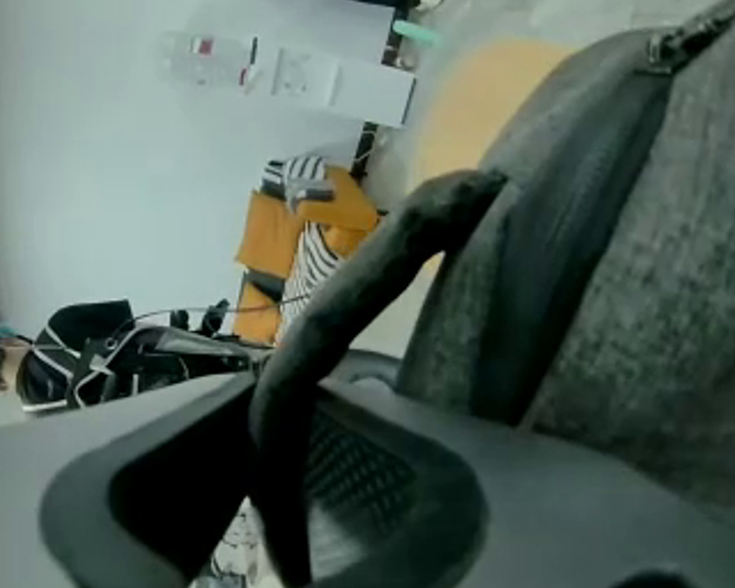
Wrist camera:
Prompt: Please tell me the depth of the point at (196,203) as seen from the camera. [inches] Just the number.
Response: 71.4

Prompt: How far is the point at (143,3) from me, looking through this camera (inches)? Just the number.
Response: 41.5

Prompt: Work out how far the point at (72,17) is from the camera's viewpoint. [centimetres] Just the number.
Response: 95.0

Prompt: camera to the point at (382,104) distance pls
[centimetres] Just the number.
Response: 151.2

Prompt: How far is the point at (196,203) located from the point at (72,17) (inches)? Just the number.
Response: 49.9

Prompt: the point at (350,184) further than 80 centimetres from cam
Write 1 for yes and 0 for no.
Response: 1

